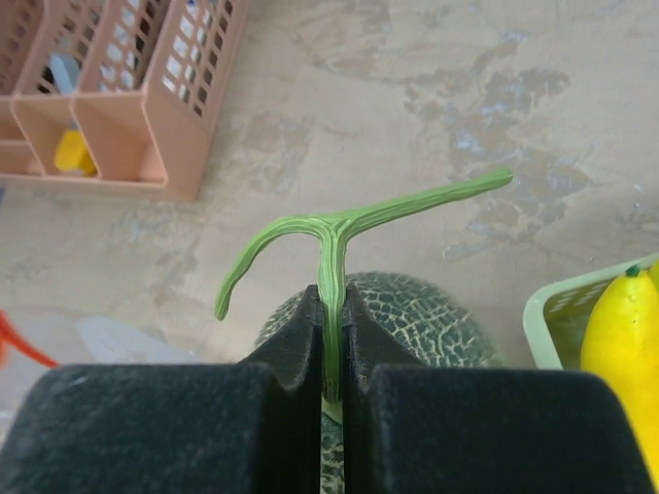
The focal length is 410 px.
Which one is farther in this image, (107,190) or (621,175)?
(107,190)

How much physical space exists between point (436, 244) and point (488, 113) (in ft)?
0.379

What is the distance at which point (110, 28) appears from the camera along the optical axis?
374 mm

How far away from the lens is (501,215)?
11.77 inches

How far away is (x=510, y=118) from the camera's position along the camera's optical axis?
316 millimetres

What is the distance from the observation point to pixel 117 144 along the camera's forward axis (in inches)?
15.42

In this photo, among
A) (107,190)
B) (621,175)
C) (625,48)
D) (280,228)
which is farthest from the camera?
(107,190)

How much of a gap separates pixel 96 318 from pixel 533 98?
0.441m

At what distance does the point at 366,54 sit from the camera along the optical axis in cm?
37.4

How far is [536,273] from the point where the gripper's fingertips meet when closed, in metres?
0.193

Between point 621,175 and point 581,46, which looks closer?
point 621,175

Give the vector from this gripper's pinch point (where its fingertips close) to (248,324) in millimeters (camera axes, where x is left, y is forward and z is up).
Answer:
(73, 191, -45)

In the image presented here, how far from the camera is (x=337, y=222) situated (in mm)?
130

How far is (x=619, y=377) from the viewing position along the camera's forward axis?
0.576 feet

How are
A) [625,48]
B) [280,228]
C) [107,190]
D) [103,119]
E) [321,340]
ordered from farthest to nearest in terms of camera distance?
[107,190]
[103,119]
[625,48]
[280,228]
[321,340]

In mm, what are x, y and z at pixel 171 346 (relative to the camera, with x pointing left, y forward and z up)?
(147, 359, -84)

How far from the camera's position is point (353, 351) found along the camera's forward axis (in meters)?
0.086

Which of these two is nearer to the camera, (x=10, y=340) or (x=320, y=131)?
(x=320, y=131)

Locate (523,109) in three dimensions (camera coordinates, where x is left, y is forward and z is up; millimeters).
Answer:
(-147, 314, 112)

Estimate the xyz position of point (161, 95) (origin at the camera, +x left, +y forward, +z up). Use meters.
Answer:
(0.147, 0.337, 0.132)

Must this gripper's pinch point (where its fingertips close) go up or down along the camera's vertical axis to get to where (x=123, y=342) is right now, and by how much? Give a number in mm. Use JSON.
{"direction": "down", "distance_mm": 68}

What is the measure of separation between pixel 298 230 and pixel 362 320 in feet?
0.141

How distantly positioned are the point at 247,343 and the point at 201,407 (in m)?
0.317

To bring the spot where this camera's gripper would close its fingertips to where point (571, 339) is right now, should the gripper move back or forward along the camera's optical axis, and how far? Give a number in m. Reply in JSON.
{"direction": "forward", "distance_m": 0.111}

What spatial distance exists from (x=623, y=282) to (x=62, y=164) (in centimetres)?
46.1

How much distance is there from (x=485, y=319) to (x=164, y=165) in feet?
0.947

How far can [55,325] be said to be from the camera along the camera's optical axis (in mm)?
408
